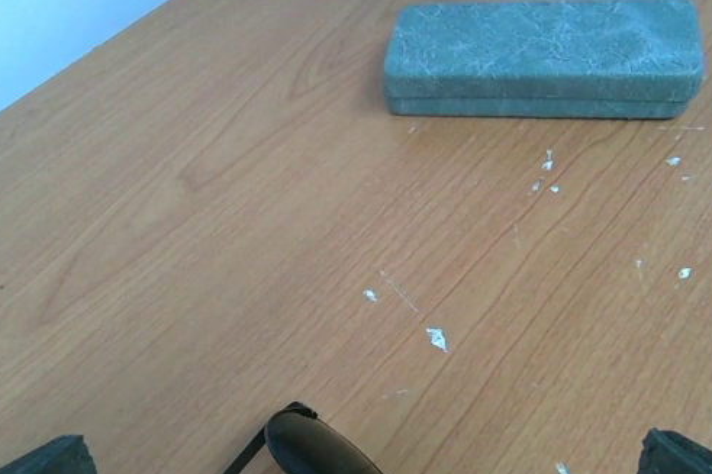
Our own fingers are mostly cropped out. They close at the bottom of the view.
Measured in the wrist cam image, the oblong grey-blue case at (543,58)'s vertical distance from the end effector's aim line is 45 mm up.
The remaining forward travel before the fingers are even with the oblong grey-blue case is 236 mm.
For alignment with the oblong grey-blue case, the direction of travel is right.
